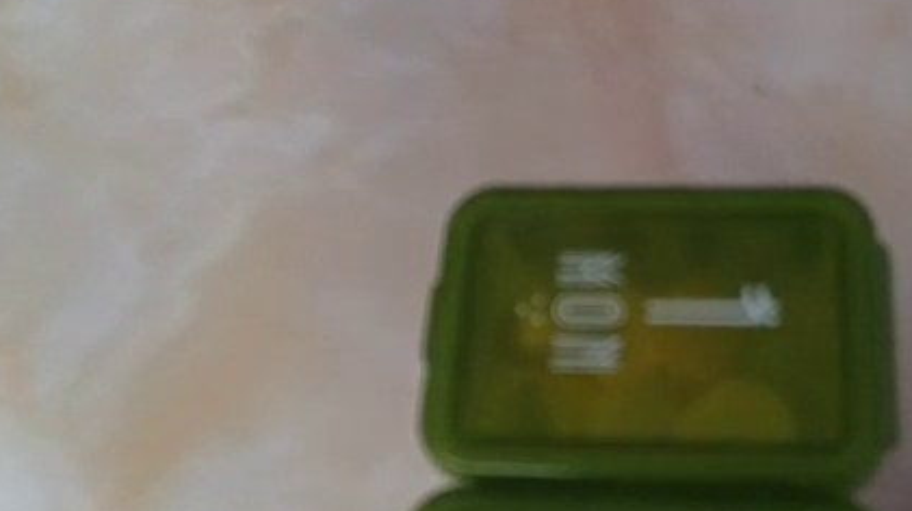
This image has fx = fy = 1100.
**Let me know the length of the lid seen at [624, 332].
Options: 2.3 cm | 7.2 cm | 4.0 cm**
4.0 cm

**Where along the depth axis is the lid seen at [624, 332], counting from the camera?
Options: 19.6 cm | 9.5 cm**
9.5 cm

